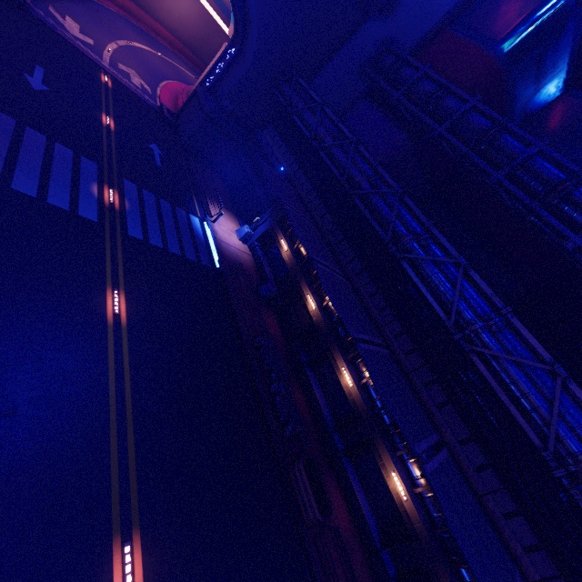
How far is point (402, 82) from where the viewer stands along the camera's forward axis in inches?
841

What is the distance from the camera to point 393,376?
1196 cm

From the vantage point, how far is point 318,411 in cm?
1612

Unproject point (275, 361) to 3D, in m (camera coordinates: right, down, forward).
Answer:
(-0.79, 3.52, 14.52)

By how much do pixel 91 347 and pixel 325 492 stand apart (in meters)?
10.6

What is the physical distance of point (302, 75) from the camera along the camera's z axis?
24.5 metres

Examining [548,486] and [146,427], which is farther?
[548,486]

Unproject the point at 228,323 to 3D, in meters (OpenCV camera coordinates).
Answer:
(-3.34, 1.73, 15.62)

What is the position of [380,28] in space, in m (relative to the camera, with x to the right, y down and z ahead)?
(6.95, -20.36, 22.58)

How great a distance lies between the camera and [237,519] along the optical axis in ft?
31.8

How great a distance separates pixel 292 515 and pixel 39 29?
102 ft

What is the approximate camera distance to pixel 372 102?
23609 mm

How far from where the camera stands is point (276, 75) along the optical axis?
23875 millimetres

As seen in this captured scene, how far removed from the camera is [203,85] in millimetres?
26516

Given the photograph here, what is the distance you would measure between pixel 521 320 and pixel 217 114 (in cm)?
3305

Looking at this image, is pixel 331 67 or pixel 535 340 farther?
pixel 331 67

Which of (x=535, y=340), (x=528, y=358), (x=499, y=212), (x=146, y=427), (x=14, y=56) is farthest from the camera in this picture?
(x=499, y=212)

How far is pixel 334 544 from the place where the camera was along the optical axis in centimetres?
1079

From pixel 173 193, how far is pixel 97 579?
18.6m

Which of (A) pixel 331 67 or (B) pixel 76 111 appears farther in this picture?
(A) pixel 331 67

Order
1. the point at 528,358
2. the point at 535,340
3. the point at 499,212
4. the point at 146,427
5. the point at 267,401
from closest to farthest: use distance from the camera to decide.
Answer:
the point at 146,427 → the point at 535,340 → the point at 528,358 → the point at 267,401 → the point at 499,212

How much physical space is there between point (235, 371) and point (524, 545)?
12.5m

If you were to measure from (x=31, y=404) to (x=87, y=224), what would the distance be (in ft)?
25.4
